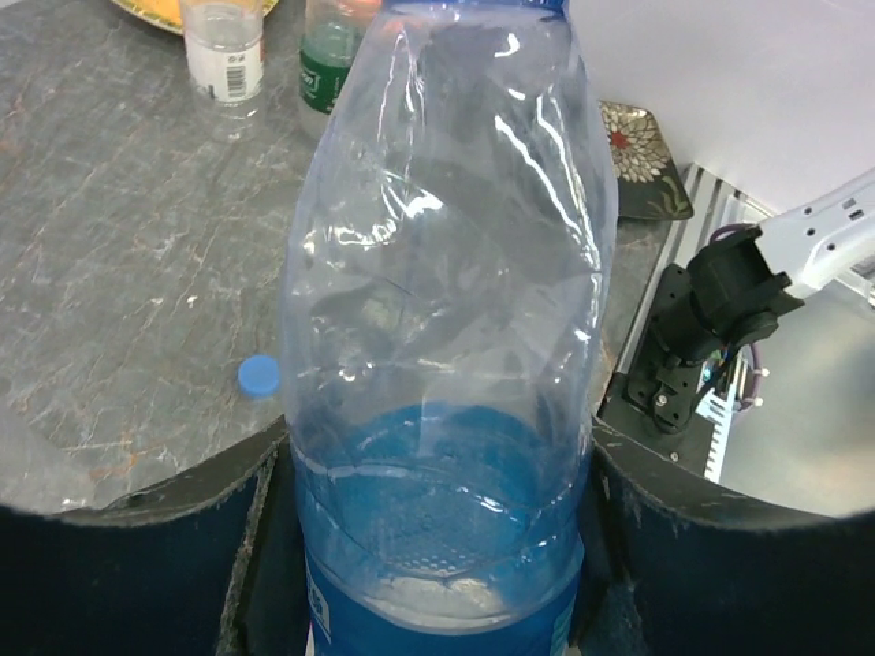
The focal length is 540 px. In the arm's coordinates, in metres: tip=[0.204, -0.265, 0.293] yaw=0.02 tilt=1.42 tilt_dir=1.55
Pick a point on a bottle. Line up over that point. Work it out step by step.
Bottle: pixel (223, 30)
Going straight down, the gripper lands at: (342, 549)
Gap right in the picture ≈ -0.142 m
Gap up in the picture ≈ 0.365 m
Picture right, in the arm's axes = (cos(yaw), sin(yaw)) = (cos(0.02), sin(0.02)) = (1.000, 0.020)
Picture up, in the arm's axes = (-sin(yaw), cos(yaw)) = (-0.020, 1.000)
Move = gap right · picture right + gap up · picture up = -0.142 · (1.000, 0.020) + 0.365 · (-0.020, 1.000) = (-0.149, 0.362) m
Target = tip + move = (0.204, -0.265) + (-0.149, 0.362) = (0.055, 0.097) m
Length of the move = √((-0.149)² + 0.362²) = 0.391 m
Lined up before moving (within 0.02 m)? 0.391 ≥ 0.02, so no
